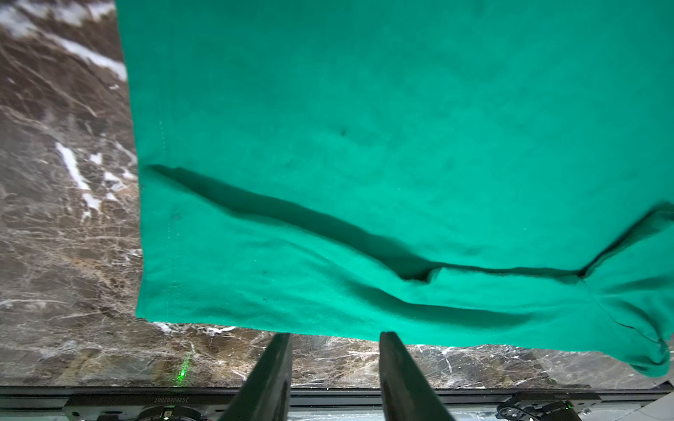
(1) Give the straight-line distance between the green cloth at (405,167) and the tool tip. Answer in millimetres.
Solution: 103
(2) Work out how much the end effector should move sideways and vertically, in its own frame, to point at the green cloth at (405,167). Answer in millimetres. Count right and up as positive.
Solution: (45, 44)
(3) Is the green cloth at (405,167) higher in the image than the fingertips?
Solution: yes
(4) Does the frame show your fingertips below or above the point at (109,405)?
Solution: above
